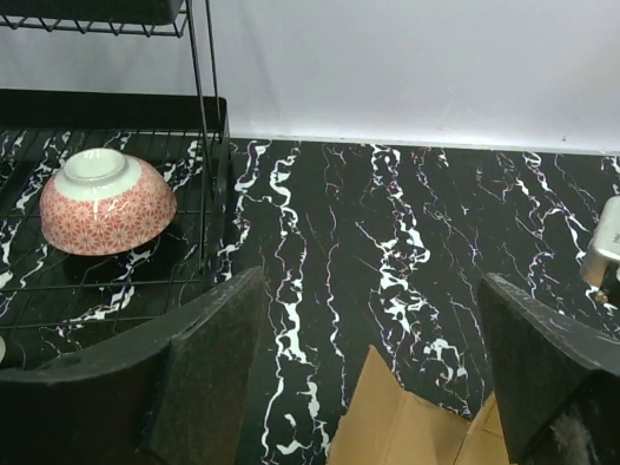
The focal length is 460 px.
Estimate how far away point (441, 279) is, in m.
0.47
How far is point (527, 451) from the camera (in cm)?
10.1
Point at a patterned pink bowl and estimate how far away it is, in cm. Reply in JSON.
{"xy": [109, 202], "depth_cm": 39.2}
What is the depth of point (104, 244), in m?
0.40
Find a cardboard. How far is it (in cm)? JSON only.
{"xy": [402, 450], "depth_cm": 33.9}
